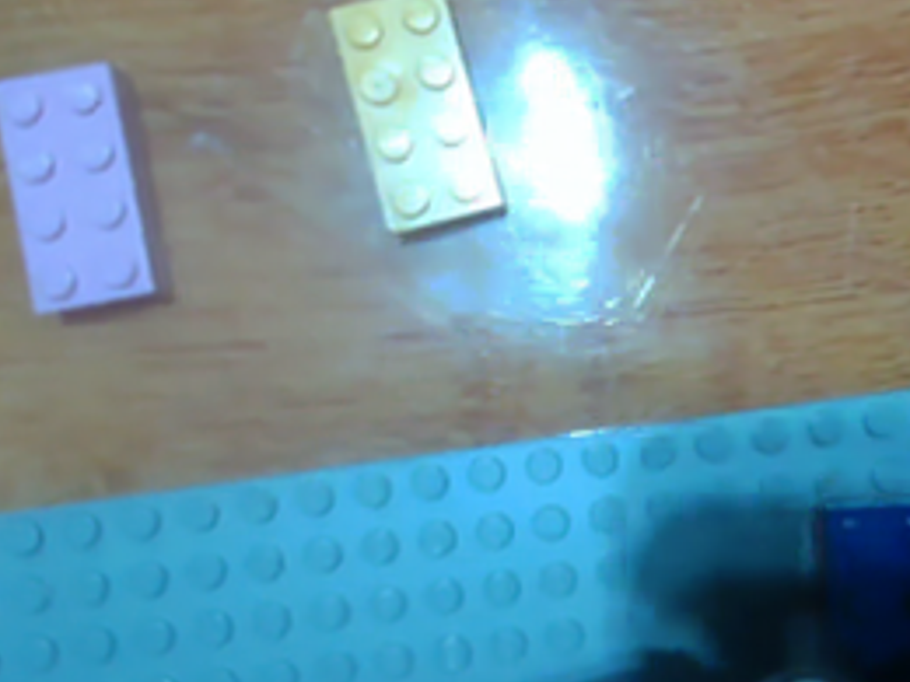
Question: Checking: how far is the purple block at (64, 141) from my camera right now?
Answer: About 216 millimetres.

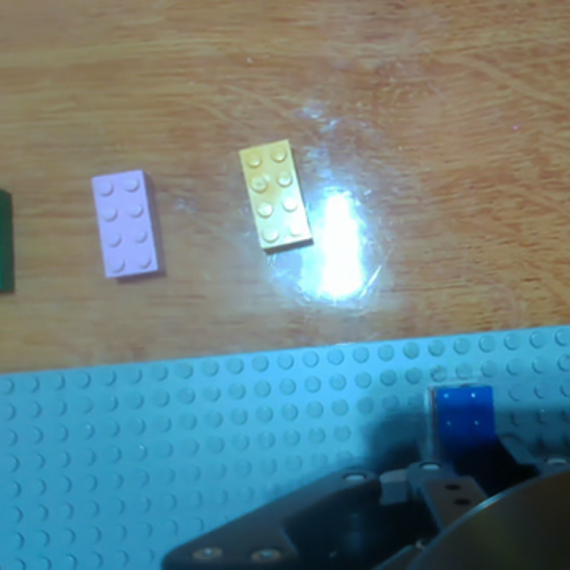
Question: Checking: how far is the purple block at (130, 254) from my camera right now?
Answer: About 222 millimetres.

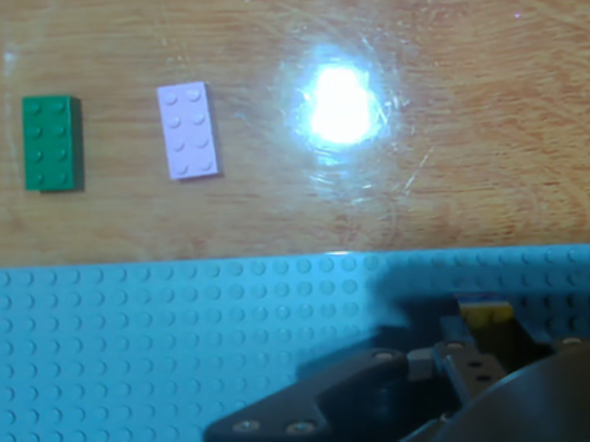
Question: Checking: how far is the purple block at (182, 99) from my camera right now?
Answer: About 230 millimetres.

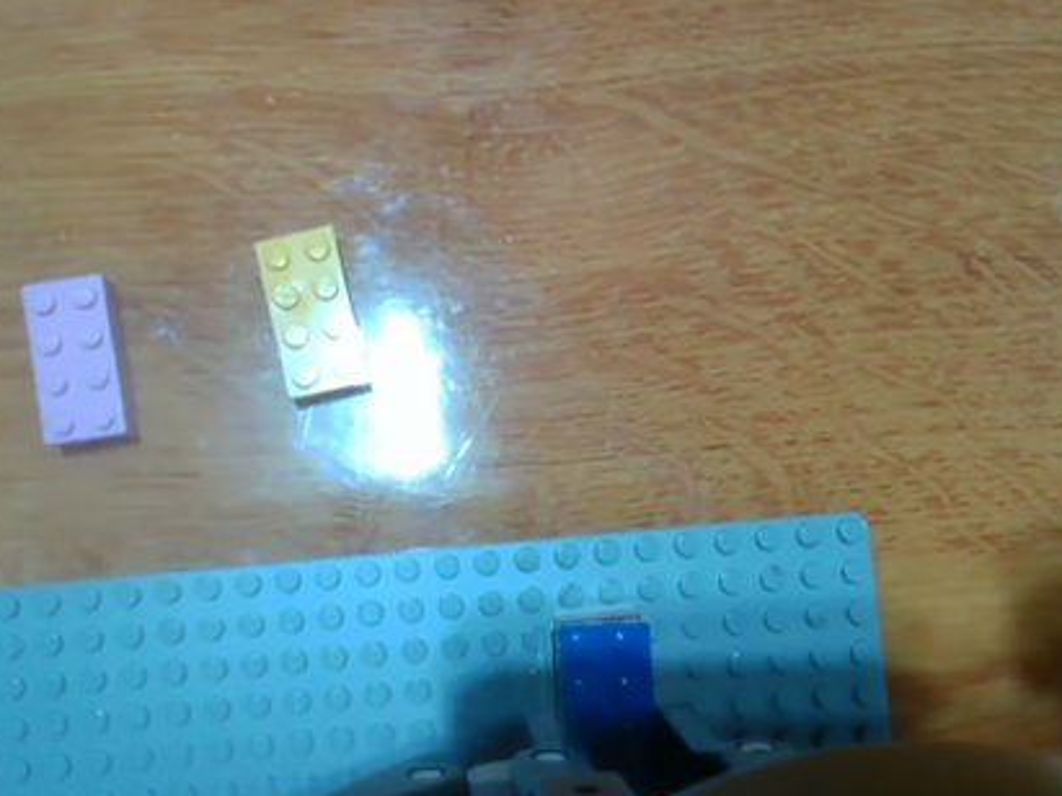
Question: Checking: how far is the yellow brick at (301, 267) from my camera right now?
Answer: About 232 millimetres.

